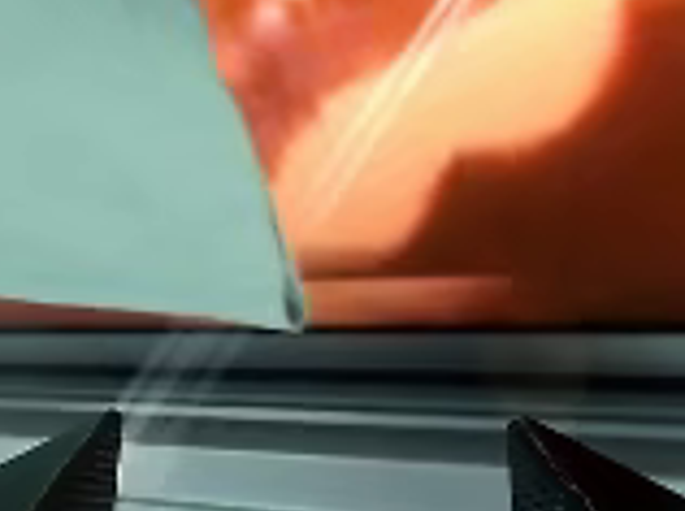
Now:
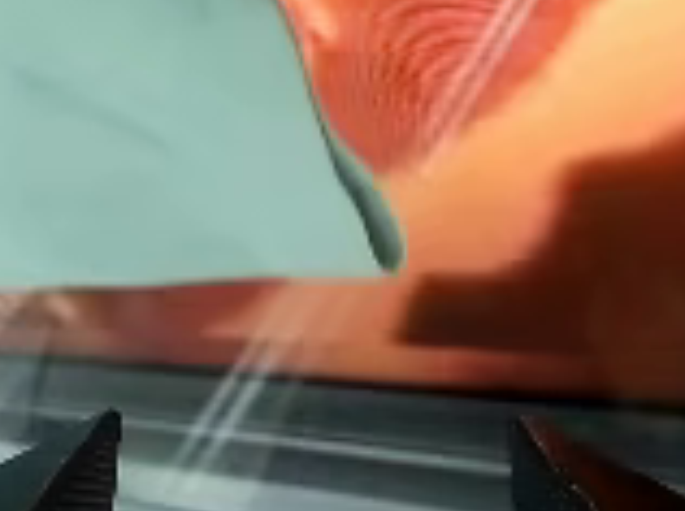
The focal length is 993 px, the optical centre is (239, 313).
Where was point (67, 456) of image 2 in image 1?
on the gripper
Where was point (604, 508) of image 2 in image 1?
on the gripper
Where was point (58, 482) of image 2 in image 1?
on the gripper
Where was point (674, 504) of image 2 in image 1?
on the gripper
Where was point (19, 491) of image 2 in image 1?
on the gripper
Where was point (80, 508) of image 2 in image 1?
on the gripper
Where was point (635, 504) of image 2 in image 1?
on the gripper
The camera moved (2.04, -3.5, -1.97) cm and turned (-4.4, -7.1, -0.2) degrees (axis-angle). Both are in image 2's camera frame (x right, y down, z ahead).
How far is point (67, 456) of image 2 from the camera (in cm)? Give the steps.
In image 1: it moves with the camera, so can't triangulate
Estimated depth ≈ 15.5 cm
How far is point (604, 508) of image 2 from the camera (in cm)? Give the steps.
In image 1: it moves with the camera, so can't triangulate
Estimated depth ≈ 14.2 cm
